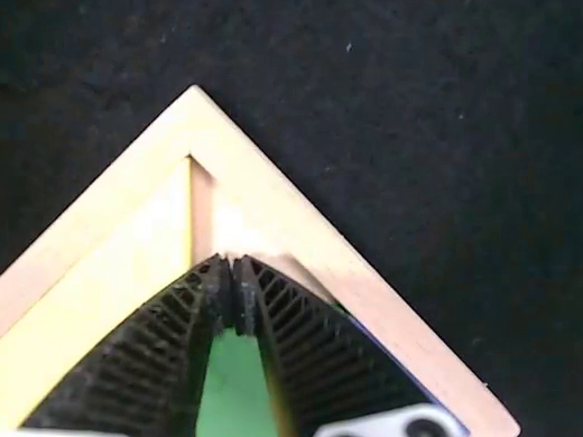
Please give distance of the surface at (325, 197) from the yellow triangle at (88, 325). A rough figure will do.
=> 7 cm
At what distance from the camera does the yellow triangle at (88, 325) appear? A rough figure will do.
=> 12 cm
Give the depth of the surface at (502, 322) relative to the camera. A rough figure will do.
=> 14 cm
